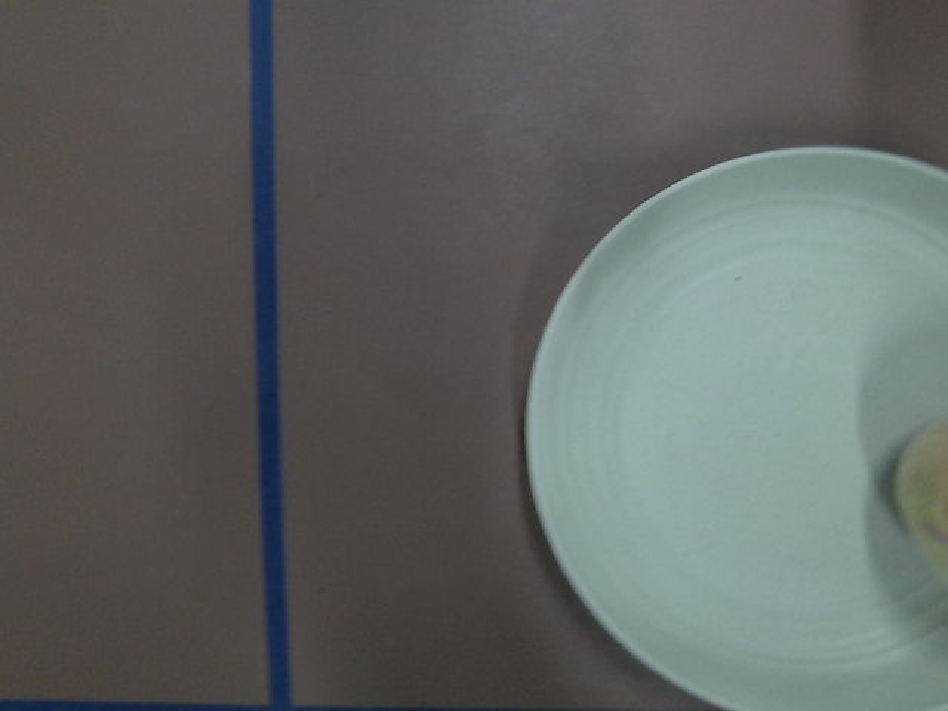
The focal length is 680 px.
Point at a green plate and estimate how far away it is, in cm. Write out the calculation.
Location: (742, 359)
Edges: (528, 428), (916, 428)
Size in pixels = 916 - 528 = 388 px
True size ~ 16.4 cm
Depth = focal length * true size / size in pixels = 680 * 16.4 / 388 = 28.7 cm
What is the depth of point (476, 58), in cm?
29.3
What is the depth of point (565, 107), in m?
0.292
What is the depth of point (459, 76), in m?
0.294
